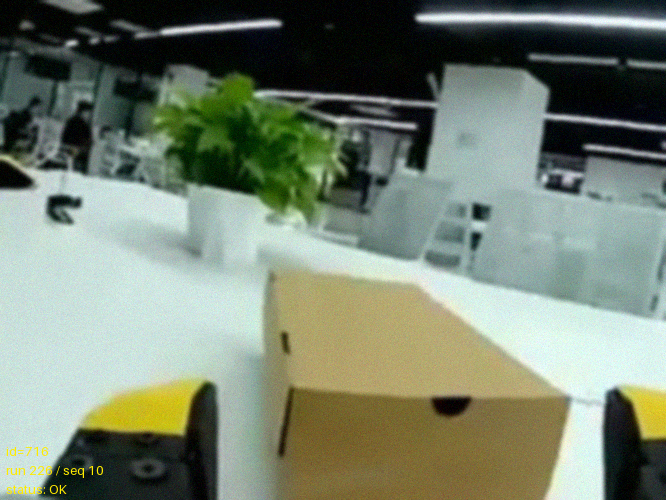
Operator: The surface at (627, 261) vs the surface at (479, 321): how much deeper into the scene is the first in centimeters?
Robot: 26
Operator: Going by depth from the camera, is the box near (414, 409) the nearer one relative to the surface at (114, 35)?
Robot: Yes.
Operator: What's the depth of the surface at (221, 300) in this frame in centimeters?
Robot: 70
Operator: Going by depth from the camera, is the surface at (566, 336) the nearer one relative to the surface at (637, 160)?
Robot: Yes.
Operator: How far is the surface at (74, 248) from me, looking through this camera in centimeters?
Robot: 78
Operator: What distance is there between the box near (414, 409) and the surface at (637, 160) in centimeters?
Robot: 530
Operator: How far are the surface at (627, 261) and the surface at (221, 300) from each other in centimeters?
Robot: 90
